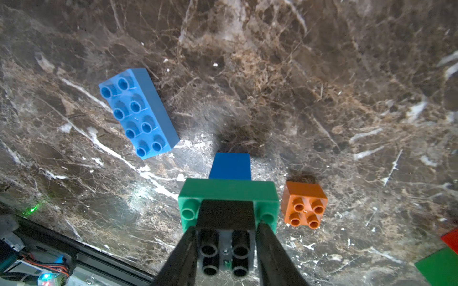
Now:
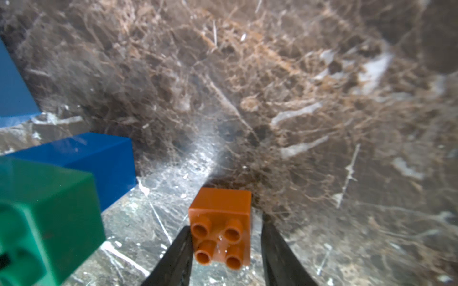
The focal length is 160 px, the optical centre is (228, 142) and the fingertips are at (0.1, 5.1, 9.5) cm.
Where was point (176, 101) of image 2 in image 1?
[287, 129]
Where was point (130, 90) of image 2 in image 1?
[255, 124]
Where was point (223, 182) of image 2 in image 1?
[311, 176]
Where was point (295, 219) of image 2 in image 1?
[356, 194]
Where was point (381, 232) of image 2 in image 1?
[409, 197]
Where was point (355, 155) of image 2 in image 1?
[398, 155]
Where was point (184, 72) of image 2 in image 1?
[296, 112]
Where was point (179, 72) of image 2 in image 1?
[292, 112]
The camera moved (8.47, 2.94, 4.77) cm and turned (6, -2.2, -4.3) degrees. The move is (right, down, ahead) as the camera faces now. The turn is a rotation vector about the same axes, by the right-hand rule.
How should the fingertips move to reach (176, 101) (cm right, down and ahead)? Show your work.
Match in image 1: (287, 129)
Lens distortion: small
Without the rotation = (287, 129) rotated by (-6, 2.2, 4.3) degrees = (294, 150)
Parallax in x = 294 − 176 = 118 px
Pixels from centre = 294 − 228 = 66 px
Depth = (focal length × move right − pixels from centre × move ahead) ÷ parallax = (160 × 8.47 − 66 × 4.77) ÷ 118 = (1355.2 − 314.82) ÷ 118 = 1040.38 ÷ 118 = 8.8 cm
Right of the camera ≈ -2.9 cm
Down from the camera ≈ -2.1 cm
From the fingertips = (right, down, depth) − fingertips = (-2.9, -2.1, 8.8) − (0.1, 5.1, 9.5) = (-3.0, -7.2, -0.7) cm
Between the fingers? no
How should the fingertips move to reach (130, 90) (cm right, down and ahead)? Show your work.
Match in image 1: (255, 124)
Lens distortion: small
Without the rotation = (255, 124) rotated by (-6, 2.2, 4.3) degrees = (262, 143)
Parallax in x = 262 − 130 = 132 px
Pixels from centre = 262 − 228 = 34 px
Depth = (focal length × move right − pixels from centre × move ahead) ÷ parallax = (160 × 8.47 − 34 × 4.77) ÷ 132 = (1355.2 − 162.18) ÷ 132 = 1193.02 ÷ 132 = 9.0 cm
Right of the camera ≈ -5.5 cm
Down from the camera ≈ -2.8 cm
From the fingertips = (right, down, depth) − fingertips = (-5.5, -2.8, 9.0) − (0.1, 5.1, 9.5) = (-5.6, -7.9, -0.5) cm
Between the fingers? no
